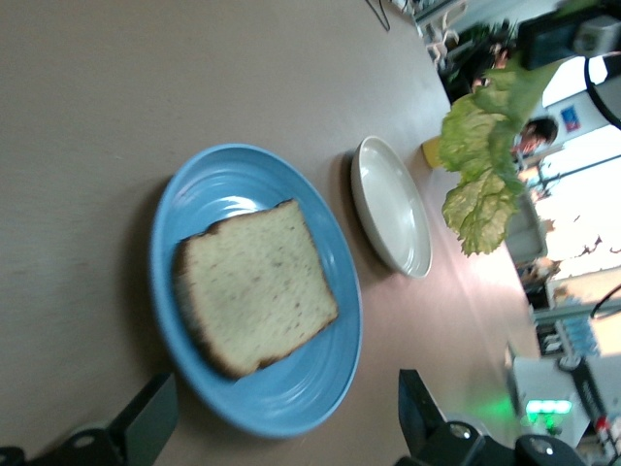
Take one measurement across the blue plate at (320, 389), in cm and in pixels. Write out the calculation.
True span ~ 18.3 cm
Opposite edges: (201, 152), (308, 430)
Span in the image = sqrt((308 - 201)**2 + (430 - 152)**2) = 298 px
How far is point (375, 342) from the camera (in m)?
0.392
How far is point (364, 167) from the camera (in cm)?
50.3
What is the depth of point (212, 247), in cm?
22.2
